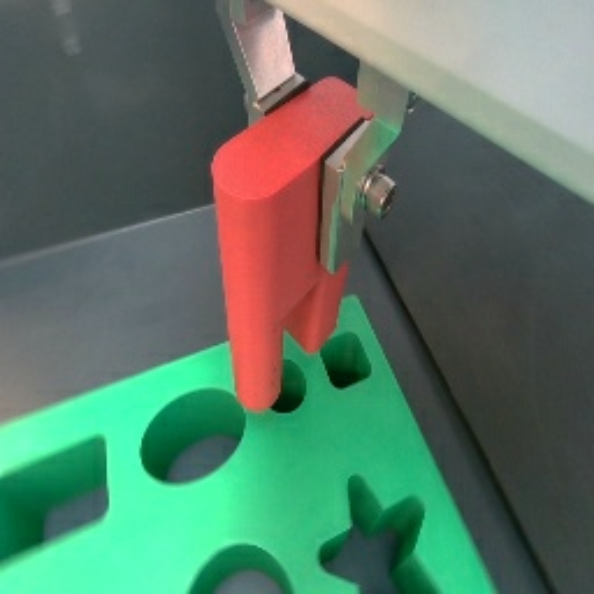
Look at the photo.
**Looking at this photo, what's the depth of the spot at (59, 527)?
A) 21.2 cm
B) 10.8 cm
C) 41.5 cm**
A

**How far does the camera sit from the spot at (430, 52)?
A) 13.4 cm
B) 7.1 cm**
B

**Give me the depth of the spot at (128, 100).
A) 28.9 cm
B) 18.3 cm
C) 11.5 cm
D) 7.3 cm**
A

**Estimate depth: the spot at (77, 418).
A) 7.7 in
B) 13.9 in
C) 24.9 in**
A

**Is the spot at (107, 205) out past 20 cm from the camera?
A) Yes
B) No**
A

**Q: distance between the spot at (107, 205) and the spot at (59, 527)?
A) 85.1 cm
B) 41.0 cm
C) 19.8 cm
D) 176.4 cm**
C

